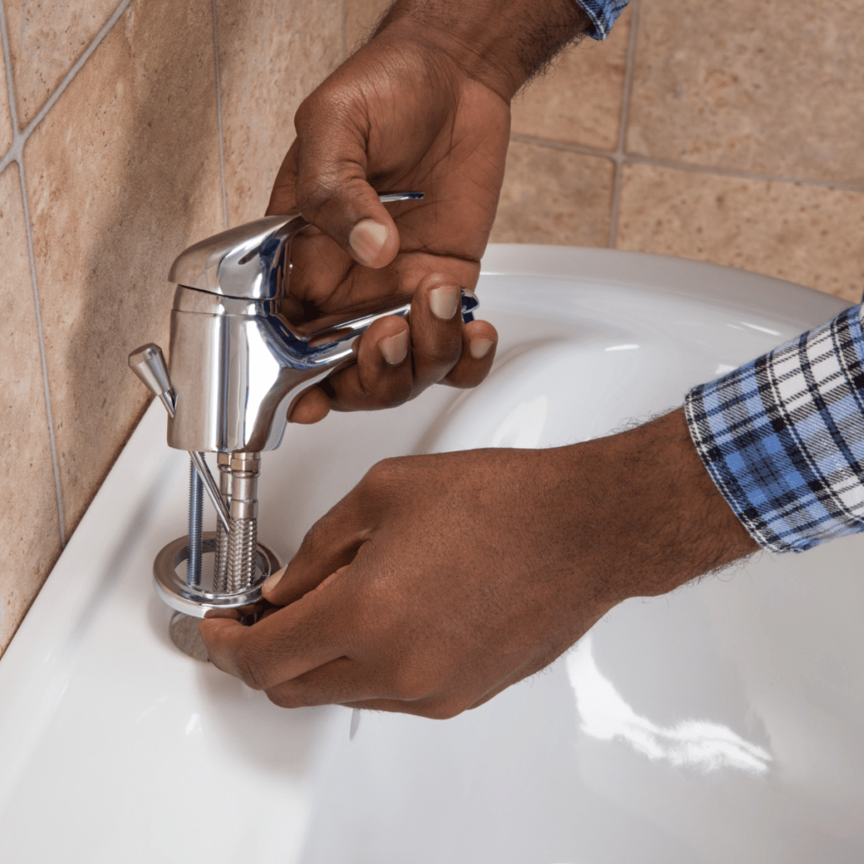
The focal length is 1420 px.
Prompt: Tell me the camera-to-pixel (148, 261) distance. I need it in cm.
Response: 62.9 centimeters

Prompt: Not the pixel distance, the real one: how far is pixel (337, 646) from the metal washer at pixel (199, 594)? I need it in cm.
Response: 6.3 centimeters

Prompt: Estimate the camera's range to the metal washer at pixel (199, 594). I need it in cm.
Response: 55.8 centimeters

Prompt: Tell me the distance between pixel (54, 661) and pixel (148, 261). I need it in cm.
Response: 18.2 centimeters

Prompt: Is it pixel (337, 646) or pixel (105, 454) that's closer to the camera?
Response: Pixel (337, 646)

